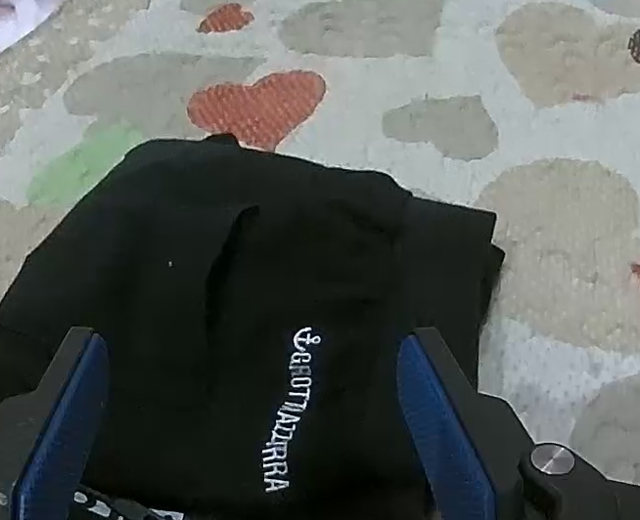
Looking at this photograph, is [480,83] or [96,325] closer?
[96,325]

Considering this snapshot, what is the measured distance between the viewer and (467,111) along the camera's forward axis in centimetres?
35.2

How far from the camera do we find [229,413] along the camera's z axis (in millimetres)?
200

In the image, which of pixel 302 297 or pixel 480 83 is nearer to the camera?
pixel 302 297

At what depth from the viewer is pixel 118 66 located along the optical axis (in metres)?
0.441

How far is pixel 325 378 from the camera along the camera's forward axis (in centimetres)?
20.4

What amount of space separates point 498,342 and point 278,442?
11.0cm

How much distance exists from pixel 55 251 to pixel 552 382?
216 millimetres

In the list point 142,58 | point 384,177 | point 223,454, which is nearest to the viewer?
point 223,454

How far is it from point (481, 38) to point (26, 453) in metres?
0.404

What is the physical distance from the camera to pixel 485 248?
0.771 ft

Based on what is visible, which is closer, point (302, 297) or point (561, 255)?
point (302, 297)

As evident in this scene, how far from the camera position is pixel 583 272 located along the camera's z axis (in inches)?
10.34

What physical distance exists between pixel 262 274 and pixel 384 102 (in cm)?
18.7

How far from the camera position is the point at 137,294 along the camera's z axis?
22.7 cm

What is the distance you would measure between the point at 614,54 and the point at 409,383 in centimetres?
35.6

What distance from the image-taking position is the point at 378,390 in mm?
193

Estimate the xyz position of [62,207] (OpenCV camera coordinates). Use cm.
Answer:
(-15.4, -2.9, 33.8)

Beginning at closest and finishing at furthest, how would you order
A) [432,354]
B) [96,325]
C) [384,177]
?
[432,354], [96,325], [384,177]

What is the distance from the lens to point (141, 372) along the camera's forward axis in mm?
210

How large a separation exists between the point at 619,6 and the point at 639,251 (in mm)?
257

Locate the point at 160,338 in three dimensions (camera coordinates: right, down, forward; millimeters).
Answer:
(-58, 30, 217)

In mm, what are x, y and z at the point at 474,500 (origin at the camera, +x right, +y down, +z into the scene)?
(23, 36, 82)
